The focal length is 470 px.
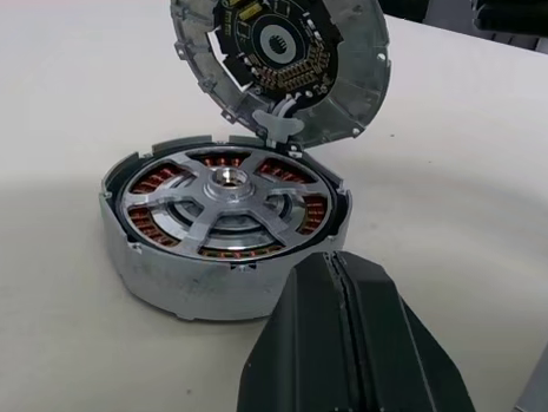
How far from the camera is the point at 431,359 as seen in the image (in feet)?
0.213

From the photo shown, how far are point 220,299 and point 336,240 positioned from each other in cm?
4.5

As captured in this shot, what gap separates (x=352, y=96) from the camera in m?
0.169

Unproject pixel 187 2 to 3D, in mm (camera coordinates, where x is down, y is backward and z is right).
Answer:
(-73, -171, -31)

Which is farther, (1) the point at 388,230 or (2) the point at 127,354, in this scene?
(1) the point at 388,230

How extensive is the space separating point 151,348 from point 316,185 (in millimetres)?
84

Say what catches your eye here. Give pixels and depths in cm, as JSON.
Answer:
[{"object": "spoked rotor", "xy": [226, 190], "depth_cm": 17.1}, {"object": "lid", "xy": [278, 50], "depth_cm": 17.1}, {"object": "motor housing", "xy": [185, 287], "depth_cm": 14.9}]

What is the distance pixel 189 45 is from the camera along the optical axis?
0.602ft

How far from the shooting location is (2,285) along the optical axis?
15.9cm

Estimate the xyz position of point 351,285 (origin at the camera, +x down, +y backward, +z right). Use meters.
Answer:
(0.013, -0.076, 0.013)

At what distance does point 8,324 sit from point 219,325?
6.6 centimetres

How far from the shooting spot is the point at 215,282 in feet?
0.480

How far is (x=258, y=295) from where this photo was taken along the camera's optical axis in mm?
152

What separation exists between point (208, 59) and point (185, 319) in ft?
0.328

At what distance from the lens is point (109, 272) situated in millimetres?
174

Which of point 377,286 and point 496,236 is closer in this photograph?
point 377,286

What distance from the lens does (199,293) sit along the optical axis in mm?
149

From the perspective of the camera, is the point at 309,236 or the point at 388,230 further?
the point at 388,230
